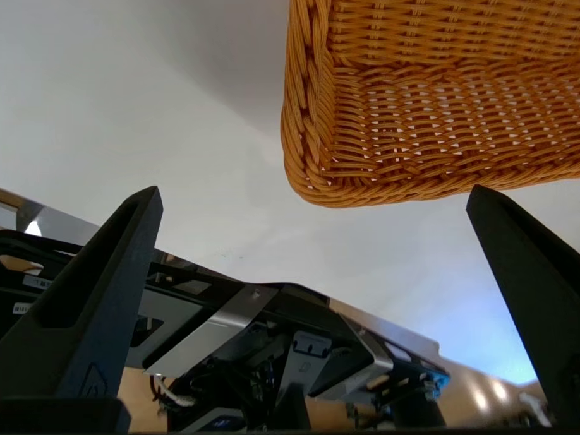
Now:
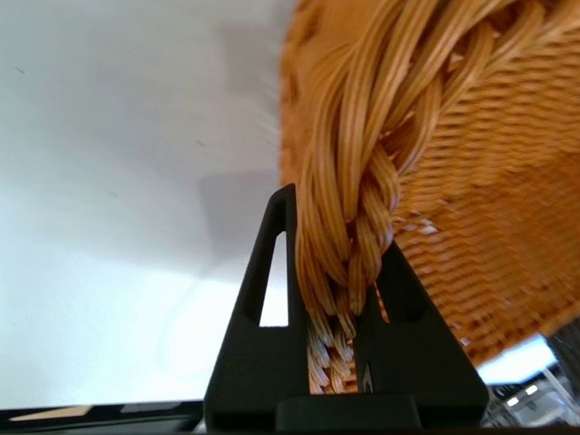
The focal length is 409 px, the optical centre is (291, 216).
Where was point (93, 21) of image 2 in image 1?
out of view
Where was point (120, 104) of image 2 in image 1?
out of view
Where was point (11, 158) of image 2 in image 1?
out of view
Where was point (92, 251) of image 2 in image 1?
[179, 55]
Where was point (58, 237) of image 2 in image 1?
[157, 29]
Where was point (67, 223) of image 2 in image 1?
[169, 15]
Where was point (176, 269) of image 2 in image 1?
[240, 105]
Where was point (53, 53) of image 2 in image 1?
out of view
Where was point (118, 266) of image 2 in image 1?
[195, 82]
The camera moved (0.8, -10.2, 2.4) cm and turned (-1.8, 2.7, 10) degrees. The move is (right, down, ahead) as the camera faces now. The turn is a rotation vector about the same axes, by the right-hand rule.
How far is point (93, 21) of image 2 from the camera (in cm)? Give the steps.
Match in image 1: out of view, so can't triangulate
Depth ≈ 13.4 cm
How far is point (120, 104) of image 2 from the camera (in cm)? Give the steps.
Match in image 1: out of view, so can't triangulate
Depth ≈ 15.6 cm
